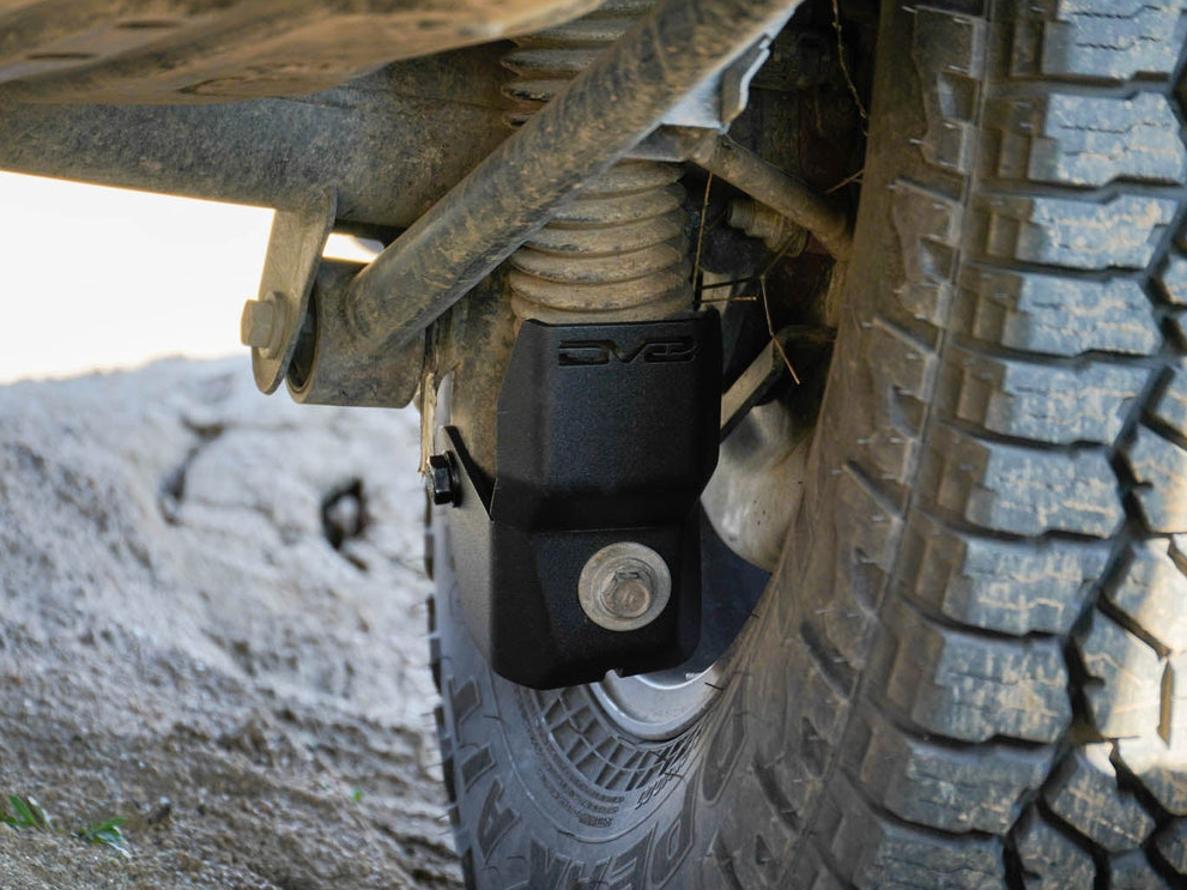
Looking through the camera, the coil spring at (611,207) is about 950 millimetres away.
Looking through the camera, the rusty metal bracket at (288,290) is about 996 millimetres away.
Looking through the camera, the spot at (642,327) is about 974 millimetres away.
Looking through the camera, the spot at (1052,435) is about 816 millimetres away.
Looking through the camera, the dv8 logo at (627,351) is about 975 millimetres away.
